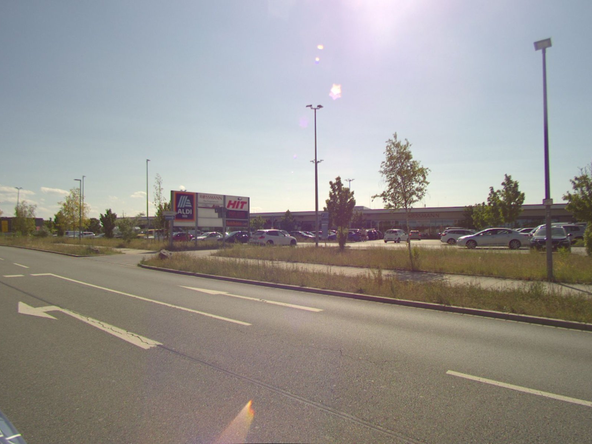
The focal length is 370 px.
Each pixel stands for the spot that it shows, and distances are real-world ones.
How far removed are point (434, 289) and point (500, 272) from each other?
11.6ft

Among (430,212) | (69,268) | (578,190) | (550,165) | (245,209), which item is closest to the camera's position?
(550,165)

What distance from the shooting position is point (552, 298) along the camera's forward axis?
858cm

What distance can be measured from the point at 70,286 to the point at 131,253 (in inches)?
730

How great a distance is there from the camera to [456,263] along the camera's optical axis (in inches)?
554

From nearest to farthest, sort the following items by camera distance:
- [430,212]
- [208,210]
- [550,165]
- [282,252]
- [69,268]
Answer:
[550,165]
[69,268]
[282,252]
[208,210]
[430,212]

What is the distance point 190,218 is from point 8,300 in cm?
2252

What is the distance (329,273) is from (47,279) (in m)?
9.16

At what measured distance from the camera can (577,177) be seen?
1711 cm

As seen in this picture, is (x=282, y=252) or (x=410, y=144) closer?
(x=410, y=144)

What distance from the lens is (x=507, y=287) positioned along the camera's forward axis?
10472mm

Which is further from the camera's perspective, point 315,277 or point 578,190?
point 578,190

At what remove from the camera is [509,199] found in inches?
1276

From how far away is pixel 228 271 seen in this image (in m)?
12.9

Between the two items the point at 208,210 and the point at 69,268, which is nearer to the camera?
the point at 69,268

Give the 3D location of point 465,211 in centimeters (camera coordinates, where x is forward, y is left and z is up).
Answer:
(7402, -3303, 193)

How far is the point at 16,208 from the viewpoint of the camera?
56.9 meters

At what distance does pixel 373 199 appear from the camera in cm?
1584

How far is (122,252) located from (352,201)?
1793 cm

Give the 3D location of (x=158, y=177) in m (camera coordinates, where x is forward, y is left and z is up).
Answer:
(32.94, 12.51, 3.99)

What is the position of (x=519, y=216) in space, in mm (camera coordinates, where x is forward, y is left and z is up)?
(32338, -18890, 469)

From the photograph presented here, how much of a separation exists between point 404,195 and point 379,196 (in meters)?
1.20

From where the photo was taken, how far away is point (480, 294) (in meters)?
9.39
